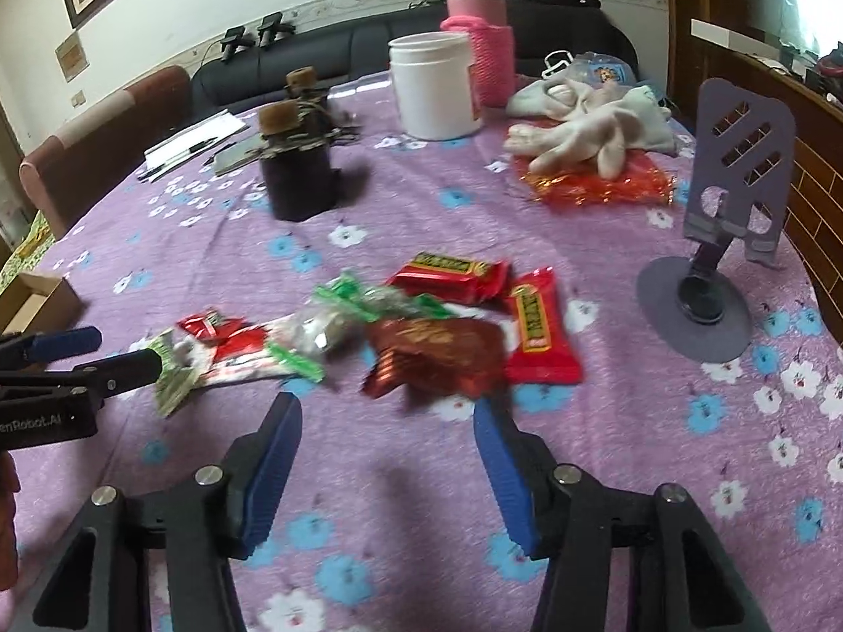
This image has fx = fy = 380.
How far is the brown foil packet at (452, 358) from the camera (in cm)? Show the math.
Actual size ≈ 5.5 cm
Opposite edges: (377, 358), (507, 358)
Size in the image = 507 − 377 = 130 px
Depth = focal length × actual size / size in the image = 380 × 5.5 / 130 = 16.1 cm
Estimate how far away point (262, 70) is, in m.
1.25
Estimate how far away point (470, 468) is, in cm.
14.0
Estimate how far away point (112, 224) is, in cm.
40.9
